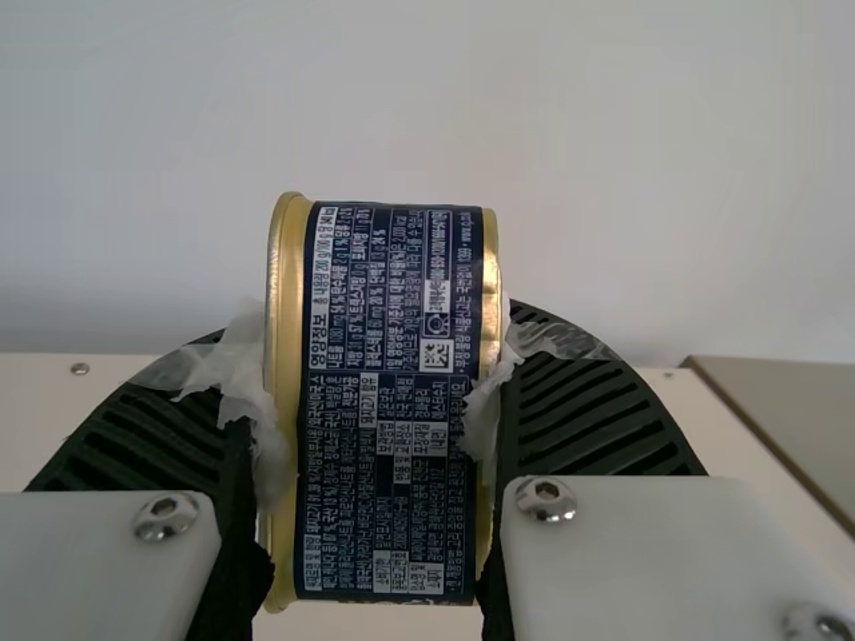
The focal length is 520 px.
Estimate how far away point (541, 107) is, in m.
0.530
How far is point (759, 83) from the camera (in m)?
0.563
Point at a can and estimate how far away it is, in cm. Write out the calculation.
Position in the image: (315, 237)
Opposite edges: (375, 600), (387, 204)
Apparent size = sqrt((387 - 375)**2 + (600 - 204)**2) = 396 px
True size ~ 8.2 cm
Distance = focal length * true size / apparent size = 520 * 8.2 / 396 = 10.8 cm
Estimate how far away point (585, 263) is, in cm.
66.5
